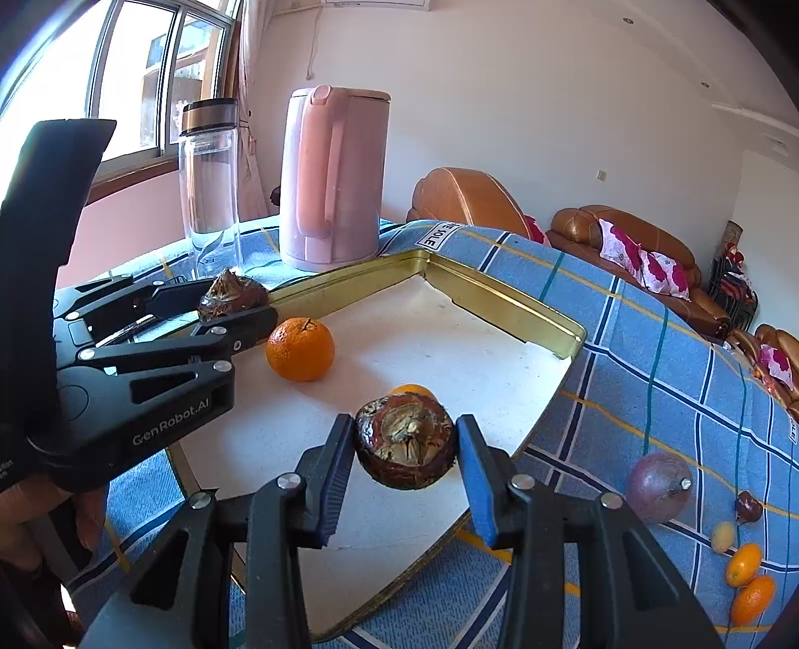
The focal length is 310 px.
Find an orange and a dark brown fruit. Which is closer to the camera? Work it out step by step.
Orange: pixel (300, 348), depth ~ 18.6 cm
Dark brown fruit: pixel (406, 440), depth ~ 10.1 cm
Depths: 10.1 < 18.6
Closer to the camera: dark brown fruit
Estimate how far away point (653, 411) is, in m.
0.21
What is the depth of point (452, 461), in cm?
10.6
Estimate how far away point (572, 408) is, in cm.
22.0
